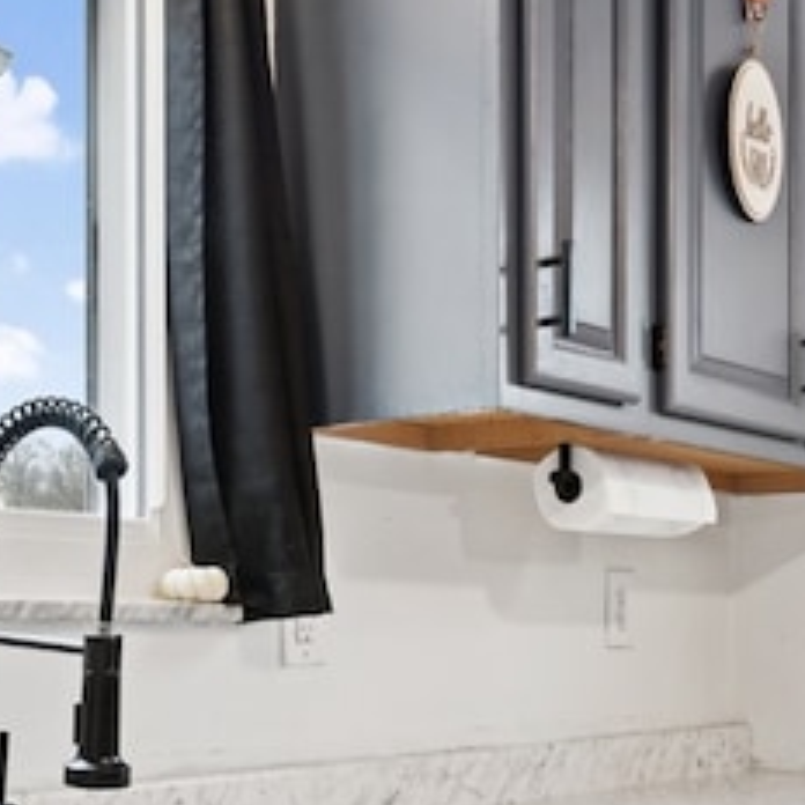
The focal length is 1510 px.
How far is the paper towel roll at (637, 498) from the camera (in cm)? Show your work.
Endpoints: (532, 485), (717, 506)
True size: about 26.4 cm
Size in pixels = sqrt((717 - 532)^2 + (506 - 485)^2) = 186 px
Depth = focal length * true size / size in pixels = 1510 * 26.4 / 186 = 214.3 cm
